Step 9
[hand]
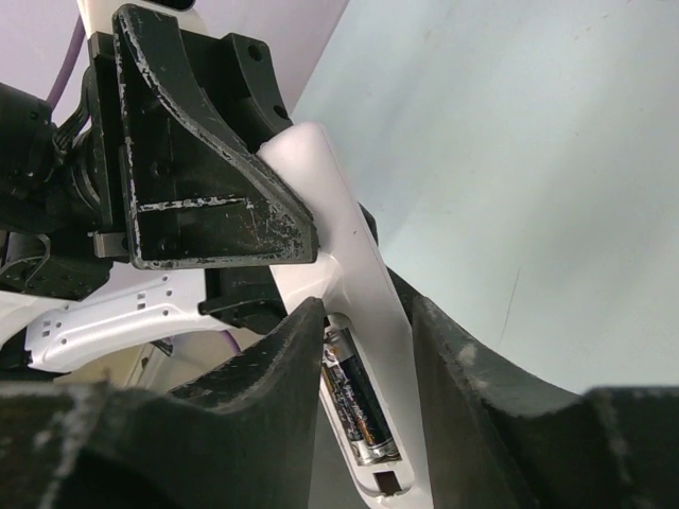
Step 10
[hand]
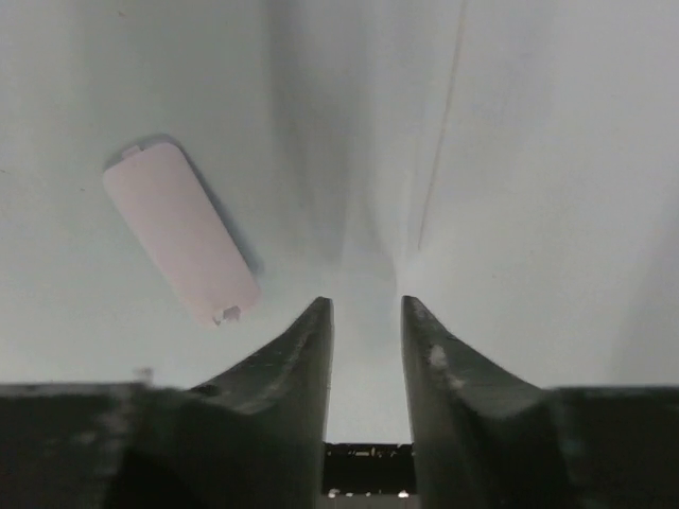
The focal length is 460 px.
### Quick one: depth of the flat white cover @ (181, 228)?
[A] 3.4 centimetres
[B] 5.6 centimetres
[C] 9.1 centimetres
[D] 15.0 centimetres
[D]

